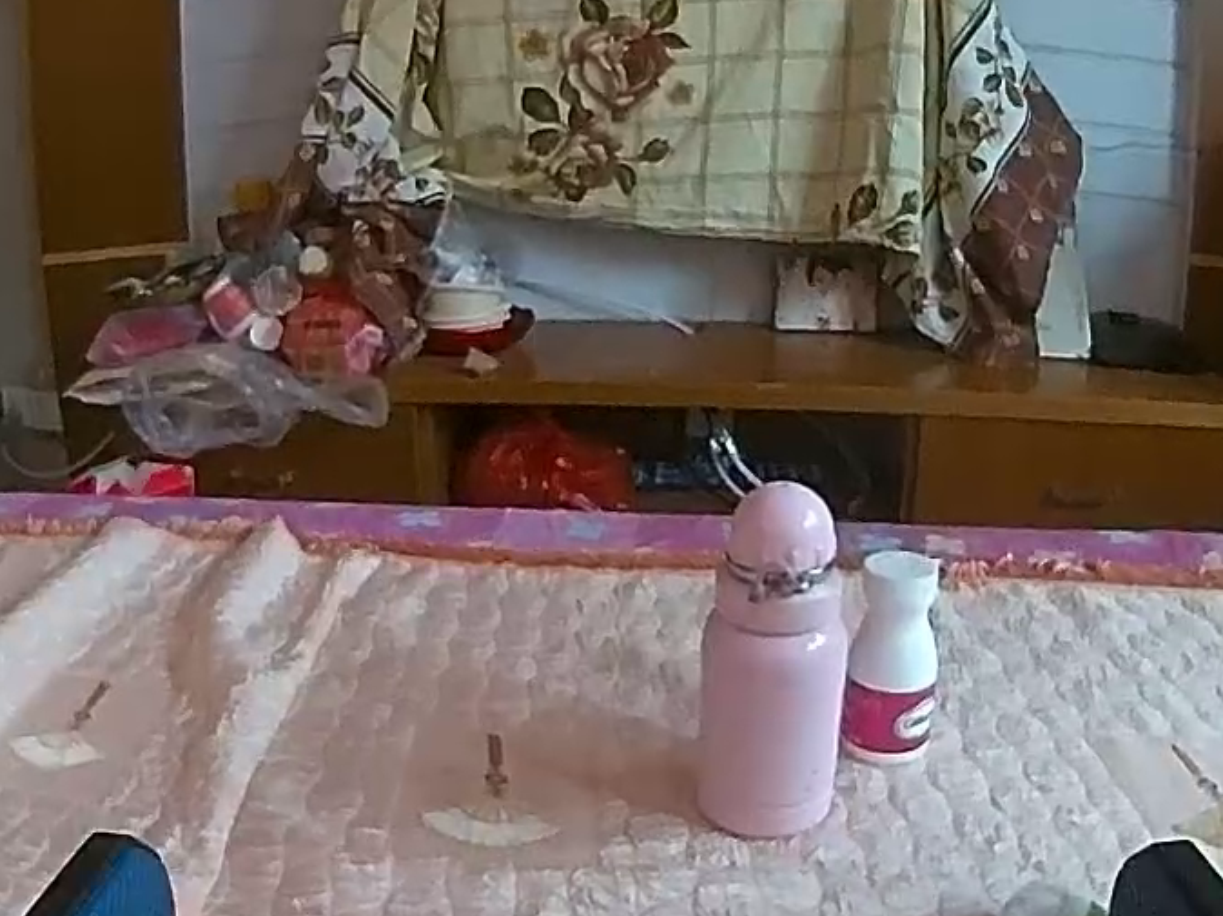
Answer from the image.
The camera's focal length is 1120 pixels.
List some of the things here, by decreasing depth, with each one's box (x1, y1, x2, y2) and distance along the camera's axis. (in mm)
white plastic bottle: [842, 550, 940, 762], 574 mm
pink bottle: [699, 481, 849, 838], 492 mm

